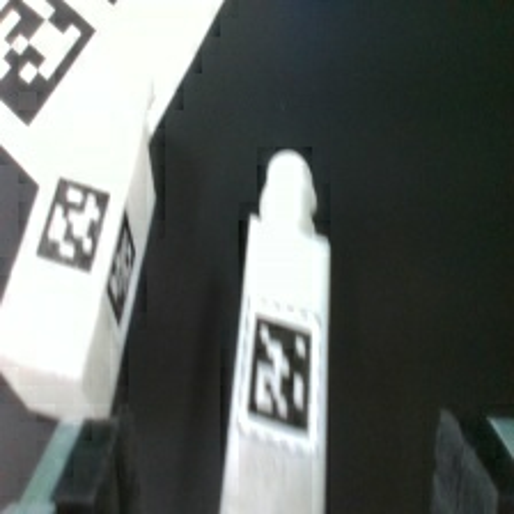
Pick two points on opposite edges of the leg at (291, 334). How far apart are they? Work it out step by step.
Physical span ≈ 3.0 cm
Opposite edges: (240, 333), (328, 335)
Span in pixels = √((328 - 240)² + (335 - 333)²) = 88 px
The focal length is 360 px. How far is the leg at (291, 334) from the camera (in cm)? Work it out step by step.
Distance = focal length · physical span / span in pixels = 360 · 3.0 / 88 = 12.3 cm
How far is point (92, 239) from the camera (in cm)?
12.7
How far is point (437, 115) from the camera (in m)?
0.203
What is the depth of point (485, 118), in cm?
20.6
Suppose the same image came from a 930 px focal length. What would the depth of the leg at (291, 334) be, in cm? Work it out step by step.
Distance = focal length · physical span / span in pixels = 930 · 3.0 / 88 = 31.7 cm
